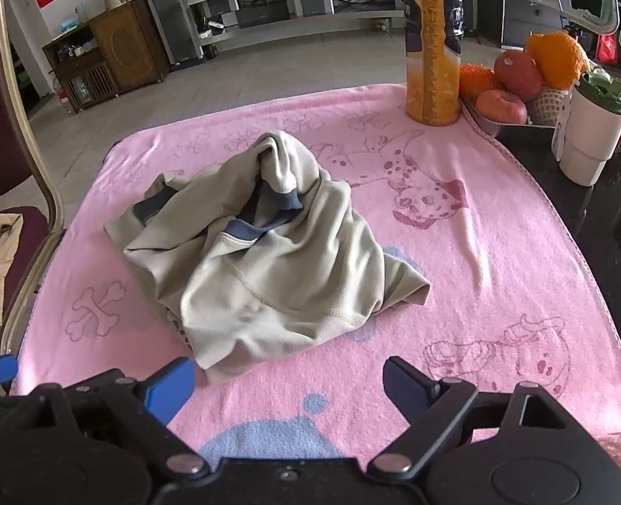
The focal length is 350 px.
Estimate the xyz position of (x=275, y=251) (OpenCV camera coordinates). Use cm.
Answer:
(-3.4, -0.1, 33.8)

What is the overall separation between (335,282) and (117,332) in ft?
0.816

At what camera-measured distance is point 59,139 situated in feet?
6.144

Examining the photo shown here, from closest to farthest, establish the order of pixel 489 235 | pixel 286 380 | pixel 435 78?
pixel 286 380 → pixel 489 235 → pixel 435 78

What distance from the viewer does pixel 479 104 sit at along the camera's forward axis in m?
0.468

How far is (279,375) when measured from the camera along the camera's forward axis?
0.965ft

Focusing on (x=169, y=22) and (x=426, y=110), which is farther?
(x=169, y=22)

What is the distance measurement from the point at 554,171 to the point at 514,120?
0.316ft

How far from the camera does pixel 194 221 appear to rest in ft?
1.230

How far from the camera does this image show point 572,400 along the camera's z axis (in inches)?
9.19

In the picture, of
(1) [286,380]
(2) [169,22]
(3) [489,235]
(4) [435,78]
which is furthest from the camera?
(2) [169,22]

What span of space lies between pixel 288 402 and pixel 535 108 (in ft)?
1.813

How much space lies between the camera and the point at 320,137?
52.9 cm

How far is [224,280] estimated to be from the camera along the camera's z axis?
0.329 m

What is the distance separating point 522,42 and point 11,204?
322.8cm

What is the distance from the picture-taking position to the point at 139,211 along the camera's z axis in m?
0.457

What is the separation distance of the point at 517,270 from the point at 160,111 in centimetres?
191.6

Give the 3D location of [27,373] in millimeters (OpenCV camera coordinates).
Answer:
(-349, 144, 314)

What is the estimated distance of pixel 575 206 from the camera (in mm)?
379

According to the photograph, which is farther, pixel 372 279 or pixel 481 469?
pixel 372 279

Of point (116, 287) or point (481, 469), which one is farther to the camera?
point (116, 287)

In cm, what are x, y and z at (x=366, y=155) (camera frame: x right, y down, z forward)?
(8.0, -13.8, 48.5)

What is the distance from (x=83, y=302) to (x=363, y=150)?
435 millimetres
